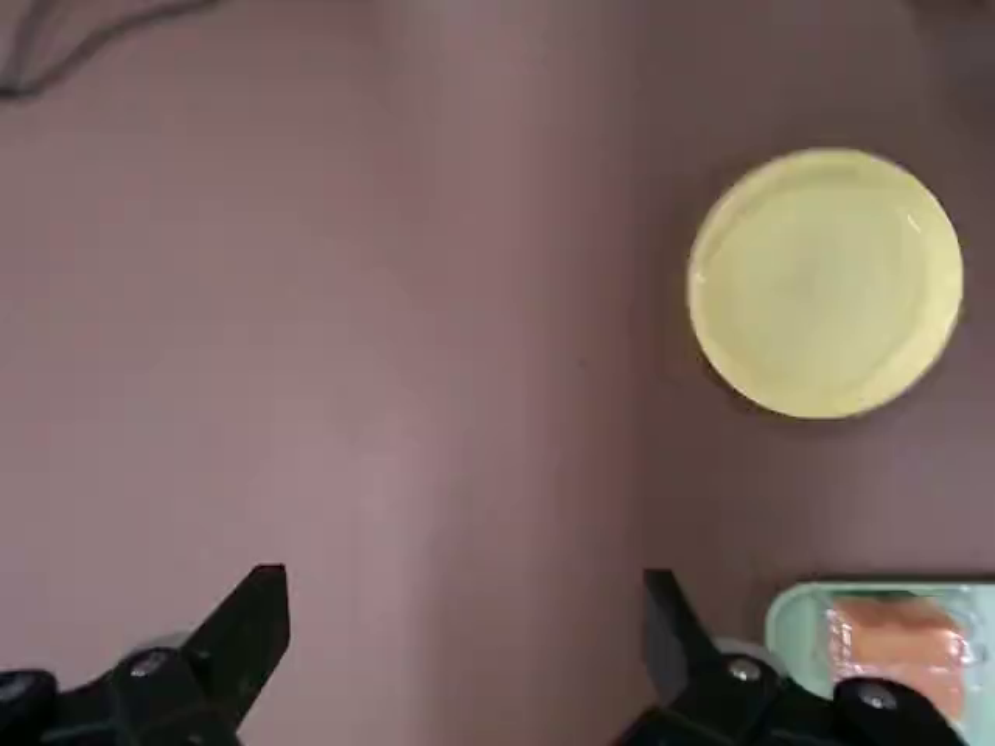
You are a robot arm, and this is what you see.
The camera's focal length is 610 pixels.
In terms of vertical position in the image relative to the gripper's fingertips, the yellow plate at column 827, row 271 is further up.
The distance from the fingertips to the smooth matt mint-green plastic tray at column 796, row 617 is 404 mm.
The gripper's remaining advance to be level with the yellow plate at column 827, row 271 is 294 mm.
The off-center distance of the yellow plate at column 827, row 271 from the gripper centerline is 239 mm right.
